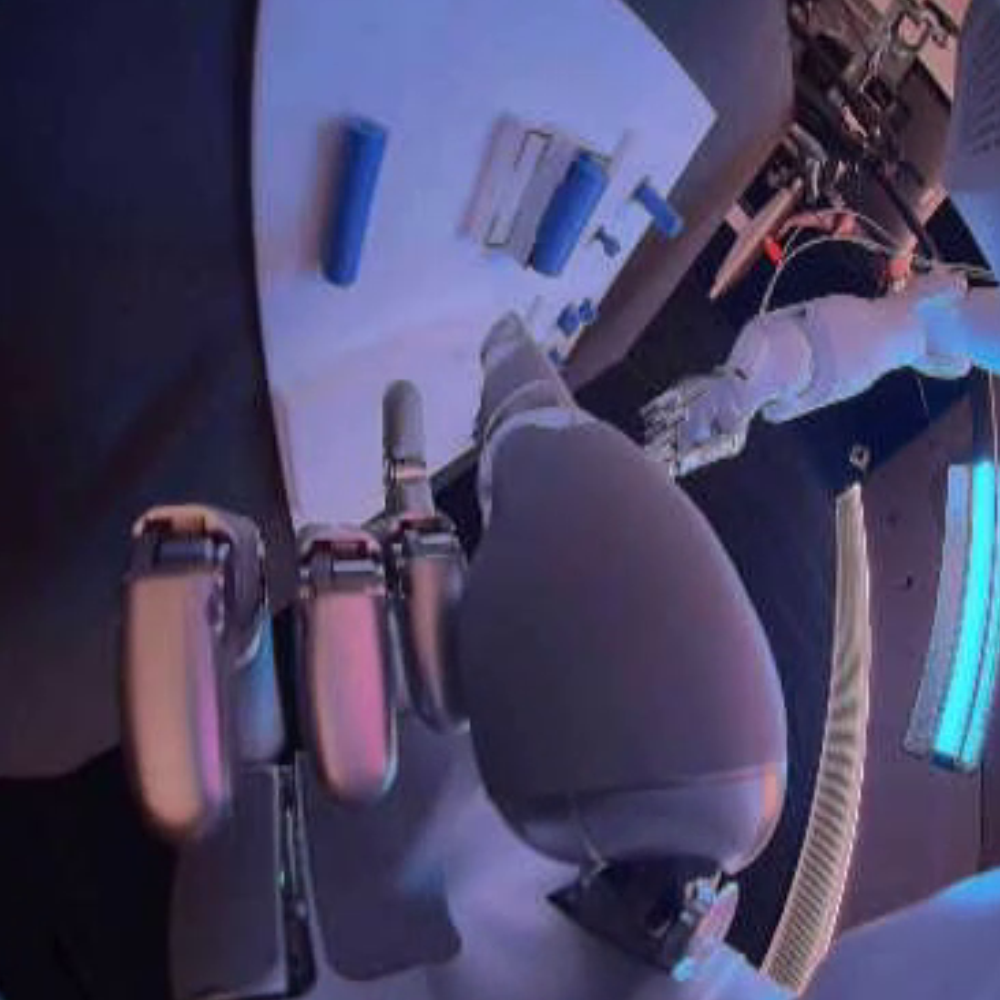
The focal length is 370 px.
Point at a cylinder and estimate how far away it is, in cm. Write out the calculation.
Position in the image: (569, 211)
Edge pixels: (537, 272), (597, 158)
Apparent span = sqrt((597 - 537)^2 + (272 - 158)^2) = 129 px
Physical span: about 6.5 cm
Distance from the camera = focal length * physical span / apparent span = 370 * 6.5 / 129 = 18.6 cm
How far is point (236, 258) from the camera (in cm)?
10.5
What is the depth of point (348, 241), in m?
0.116
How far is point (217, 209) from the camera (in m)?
0.087
